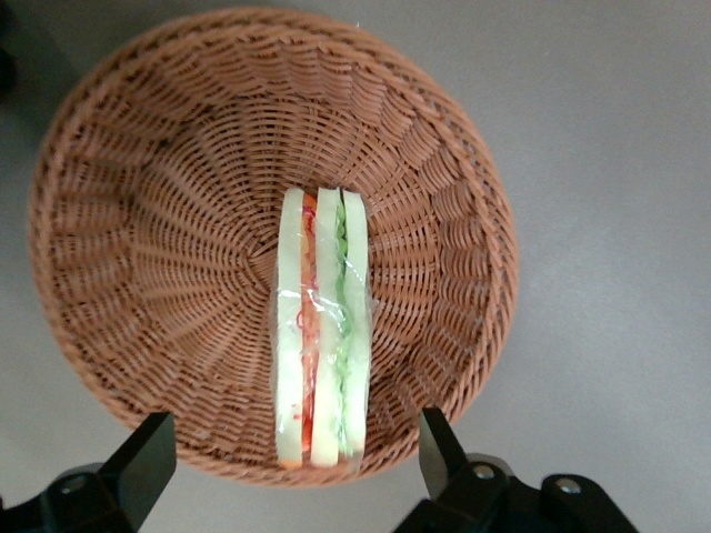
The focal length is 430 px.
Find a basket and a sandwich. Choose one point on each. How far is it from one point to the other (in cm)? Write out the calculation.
Basket: pixel (167, 222), depth ≈ 29.3 cm
Sandwich: pixel (320, 333), depth ≈ 21.7 cm
Difference across the image ≈ 12.9 cm
Depth difference = 29.3 − 21.7 = 7.6 cm
Distance = √(difference across the image² + depth difference²) = √(12.9² + 7.6²) = 15.0 cm
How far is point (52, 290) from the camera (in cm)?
26.8
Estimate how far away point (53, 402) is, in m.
0.36
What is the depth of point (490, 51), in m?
0.26
